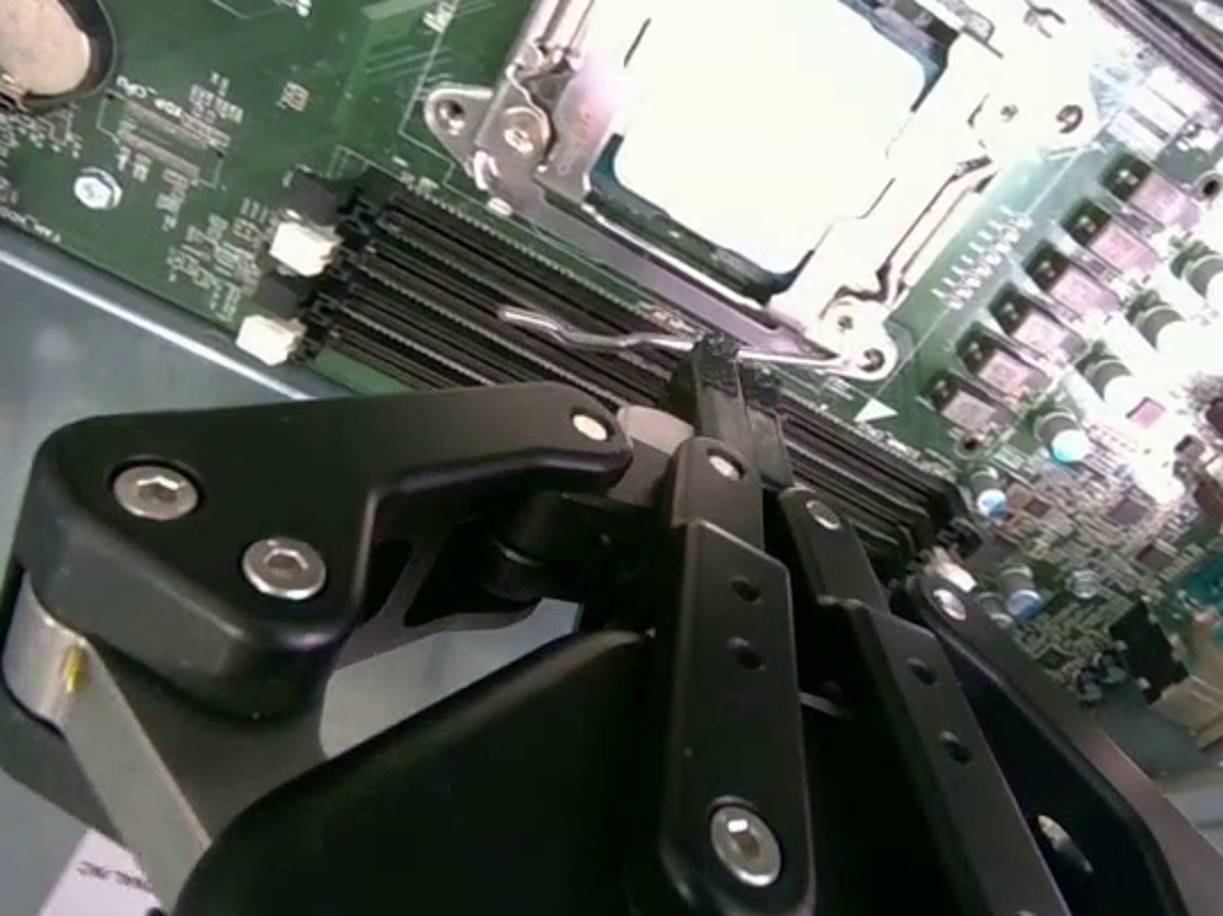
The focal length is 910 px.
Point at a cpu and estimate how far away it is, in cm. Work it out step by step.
Position in the image: (773, 110)
Edges: (694, 230), (844, 5)
Apparent span = sqrt((844 - 694)^2 + (230 - 5)^2) = 270 px
Real span: about 4.3 cm
Depth = focal length * real span / apparent span = 910 * 4.3 / 270 = 14.5 cm
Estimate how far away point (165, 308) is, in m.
0.181
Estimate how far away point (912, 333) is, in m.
0.182
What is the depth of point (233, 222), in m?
0.172
